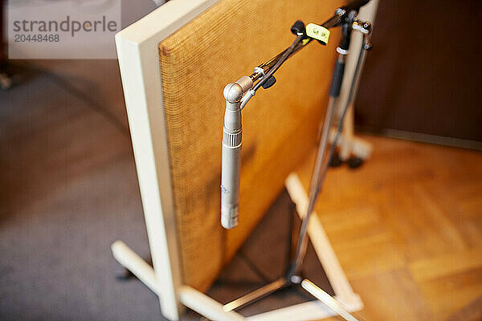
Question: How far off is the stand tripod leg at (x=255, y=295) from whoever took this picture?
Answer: About 232 centimeters.

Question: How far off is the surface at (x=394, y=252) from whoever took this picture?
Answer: About 251 centimeters.

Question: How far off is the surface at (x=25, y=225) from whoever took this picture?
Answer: About 253 centimeters.

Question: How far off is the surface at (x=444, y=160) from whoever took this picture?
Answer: About 291 centimeters.

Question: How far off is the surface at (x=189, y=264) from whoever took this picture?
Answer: About 206 centimeters.

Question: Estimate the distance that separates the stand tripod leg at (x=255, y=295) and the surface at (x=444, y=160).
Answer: About 111 centimeters.

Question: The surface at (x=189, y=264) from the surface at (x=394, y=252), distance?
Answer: About 84 centimeters.

